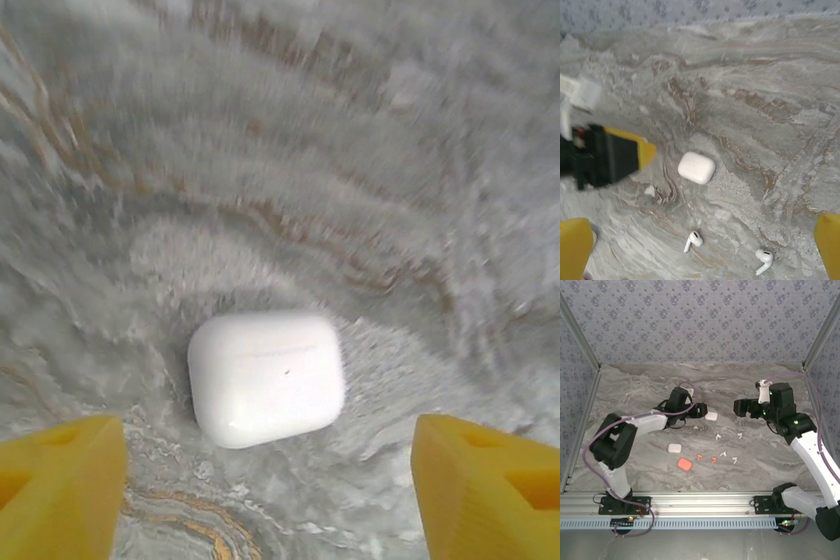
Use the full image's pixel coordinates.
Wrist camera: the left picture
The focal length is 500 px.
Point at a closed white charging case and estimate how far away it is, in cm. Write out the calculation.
Location: (267, 377)
Endpoints: (257, 311), (276, 440)
Size in pixels = √((276 - 257)² + (440 - 311)²) = 130 px
Actual size ≈ 4.4 cm
Depth = focal length × actual size / size in pixels = 500 × 4.4 / 130 = 16.9 cm
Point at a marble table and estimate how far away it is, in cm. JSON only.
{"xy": [382, 141], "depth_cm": 26.2}
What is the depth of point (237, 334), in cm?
16.7
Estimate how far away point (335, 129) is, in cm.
24.7
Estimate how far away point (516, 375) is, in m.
0.267
